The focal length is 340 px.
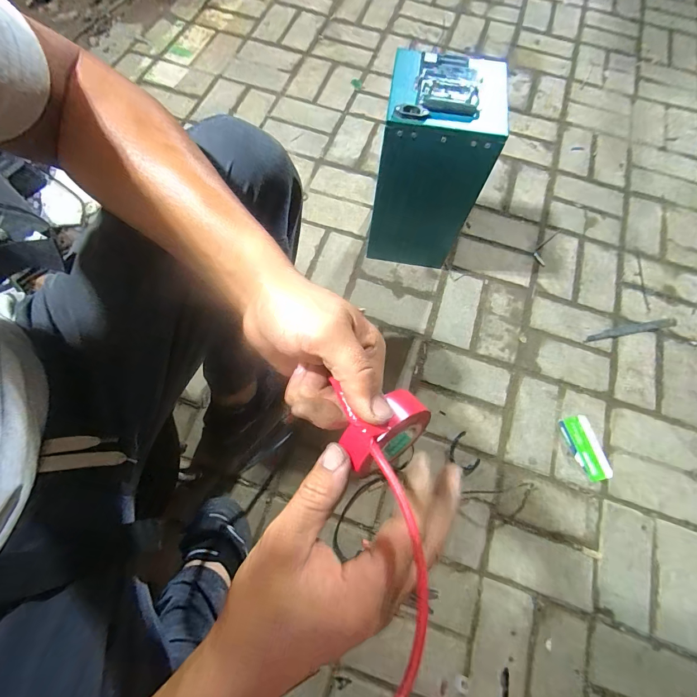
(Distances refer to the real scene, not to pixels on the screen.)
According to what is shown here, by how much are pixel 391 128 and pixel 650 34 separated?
1300 mm

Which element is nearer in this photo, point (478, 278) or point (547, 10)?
point (478, 278)

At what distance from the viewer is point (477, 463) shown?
0.649m

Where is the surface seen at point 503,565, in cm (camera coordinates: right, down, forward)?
(27.4, 38.3, 59.4)

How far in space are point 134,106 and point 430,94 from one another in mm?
429

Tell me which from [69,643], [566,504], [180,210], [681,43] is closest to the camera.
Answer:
[180,210]

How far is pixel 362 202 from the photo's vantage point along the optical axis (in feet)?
2.780

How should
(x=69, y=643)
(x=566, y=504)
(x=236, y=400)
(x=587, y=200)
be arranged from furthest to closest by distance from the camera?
(x=587, y=200), (x=566, y=504), (x=236, y=400), (x=69, y=643)

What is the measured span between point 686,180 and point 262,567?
1332 millimetres

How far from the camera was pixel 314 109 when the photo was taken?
37.47 inches

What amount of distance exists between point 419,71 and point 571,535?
82.2cm

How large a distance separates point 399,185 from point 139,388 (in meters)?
0.528

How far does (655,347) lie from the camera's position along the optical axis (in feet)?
2.430

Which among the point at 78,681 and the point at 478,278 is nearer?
the point at 78,681

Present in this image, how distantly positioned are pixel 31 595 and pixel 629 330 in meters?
1.022

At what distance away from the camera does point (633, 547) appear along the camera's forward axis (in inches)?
23.87

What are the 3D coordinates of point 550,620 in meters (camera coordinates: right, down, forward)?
(0.340, 0.458, 0.567)

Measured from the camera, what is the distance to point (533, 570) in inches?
23.34

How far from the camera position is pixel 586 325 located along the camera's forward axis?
747 millimetres

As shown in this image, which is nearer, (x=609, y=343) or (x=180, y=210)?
(x=180, y=210)

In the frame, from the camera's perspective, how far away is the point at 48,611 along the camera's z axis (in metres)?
0.253

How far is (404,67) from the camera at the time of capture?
507 mm

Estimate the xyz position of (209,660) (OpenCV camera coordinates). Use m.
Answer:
(-0.065, 0.147, 0.158)
